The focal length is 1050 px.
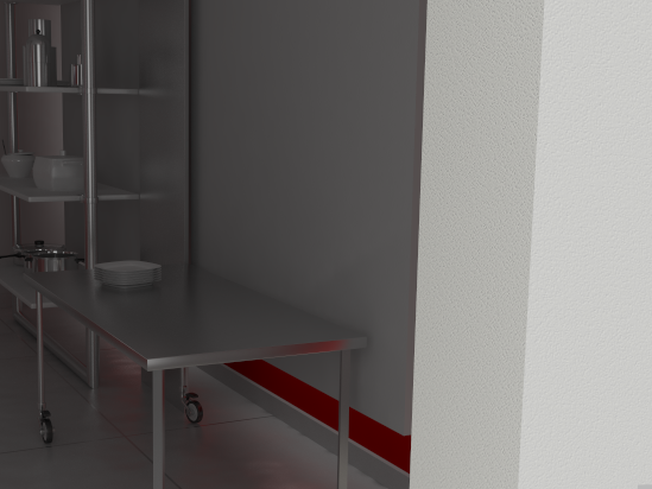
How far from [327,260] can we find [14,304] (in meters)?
3.51

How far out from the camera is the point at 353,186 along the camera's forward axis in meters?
3.42

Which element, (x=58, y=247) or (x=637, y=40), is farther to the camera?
(x=58, y=247)

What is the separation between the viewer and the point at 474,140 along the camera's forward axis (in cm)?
166

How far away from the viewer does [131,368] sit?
547 centimetres

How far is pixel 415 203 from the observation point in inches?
123

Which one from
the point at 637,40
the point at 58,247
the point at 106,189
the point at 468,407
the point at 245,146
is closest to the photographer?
the point at 637,40

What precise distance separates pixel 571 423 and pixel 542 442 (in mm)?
62

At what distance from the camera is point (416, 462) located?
185 centimetres

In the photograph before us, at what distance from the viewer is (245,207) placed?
165 inches

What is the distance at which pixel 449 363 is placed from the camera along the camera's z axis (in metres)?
1.75

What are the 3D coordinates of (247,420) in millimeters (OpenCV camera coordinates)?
(-346, 778, 4633)

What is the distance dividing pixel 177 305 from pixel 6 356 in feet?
7.63

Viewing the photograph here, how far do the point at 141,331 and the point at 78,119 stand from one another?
10.7ft

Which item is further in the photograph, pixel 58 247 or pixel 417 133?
pixel 58 247

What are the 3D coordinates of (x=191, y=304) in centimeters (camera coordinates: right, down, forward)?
(-47, 21, 373)

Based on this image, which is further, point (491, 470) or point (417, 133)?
point (417, 133)

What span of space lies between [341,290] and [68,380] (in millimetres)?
2224

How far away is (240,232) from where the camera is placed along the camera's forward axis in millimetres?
4236

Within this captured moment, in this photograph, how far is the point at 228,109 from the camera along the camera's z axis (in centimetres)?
428

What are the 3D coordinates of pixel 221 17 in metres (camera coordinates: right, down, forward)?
(-0.42, -0.92, 4.30)

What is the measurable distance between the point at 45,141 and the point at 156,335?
13.2 feet

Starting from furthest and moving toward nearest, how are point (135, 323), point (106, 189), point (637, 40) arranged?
point (106, 189), point (135, 323), point (637, 40)
